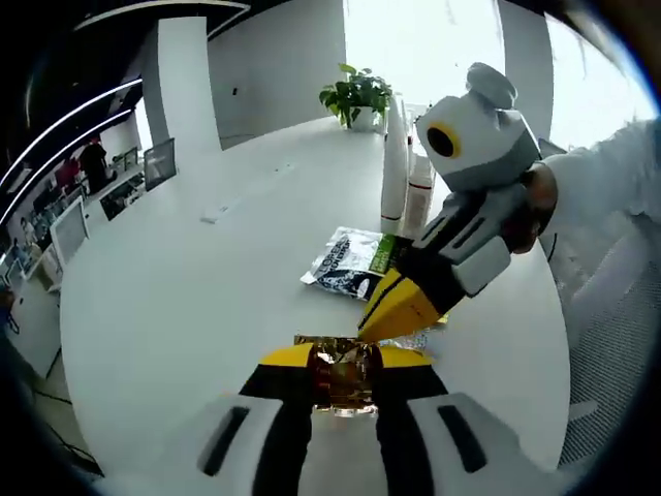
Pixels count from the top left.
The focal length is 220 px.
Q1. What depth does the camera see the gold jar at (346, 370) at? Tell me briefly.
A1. I'd estimate 10.9 centimeters.

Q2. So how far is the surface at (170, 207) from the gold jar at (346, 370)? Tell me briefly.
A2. Estimated: 58.1 centimeters.

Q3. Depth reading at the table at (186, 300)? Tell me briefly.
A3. Depth: 22.2 centimeters.

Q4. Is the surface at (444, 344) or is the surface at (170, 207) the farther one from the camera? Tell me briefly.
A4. The surface at (170, 207) is the farther one.

